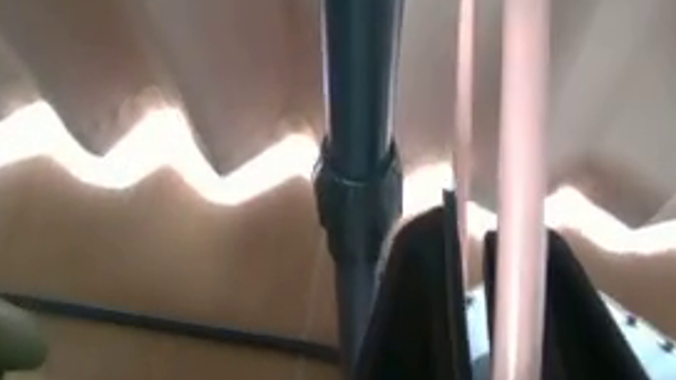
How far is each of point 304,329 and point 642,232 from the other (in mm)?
480

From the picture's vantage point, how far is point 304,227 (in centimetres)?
106.7

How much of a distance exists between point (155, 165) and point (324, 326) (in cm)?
30.5

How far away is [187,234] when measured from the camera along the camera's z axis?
3.477 ft

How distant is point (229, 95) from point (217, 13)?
151 mm

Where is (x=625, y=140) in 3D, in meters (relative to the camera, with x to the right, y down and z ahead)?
(0.329, -0.057, 0.909)

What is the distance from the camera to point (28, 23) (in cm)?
86.0

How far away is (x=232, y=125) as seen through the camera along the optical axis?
987 mm

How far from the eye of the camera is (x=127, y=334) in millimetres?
1024

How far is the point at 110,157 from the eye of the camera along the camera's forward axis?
109.1 centimetres

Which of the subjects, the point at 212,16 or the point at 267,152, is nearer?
the point at 212,16

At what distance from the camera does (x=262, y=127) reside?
1035 mm

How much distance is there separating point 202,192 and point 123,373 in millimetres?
251

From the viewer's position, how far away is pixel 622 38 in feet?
2.446

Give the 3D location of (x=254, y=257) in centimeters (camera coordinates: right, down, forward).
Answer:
(-10.6, 8.9, 105.2)

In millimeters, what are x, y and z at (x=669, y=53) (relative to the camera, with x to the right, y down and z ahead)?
(315, -130, 755)

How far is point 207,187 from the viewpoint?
1.079m

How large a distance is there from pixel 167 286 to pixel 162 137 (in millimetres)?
199

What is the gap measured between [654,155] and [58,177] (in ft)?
2.454
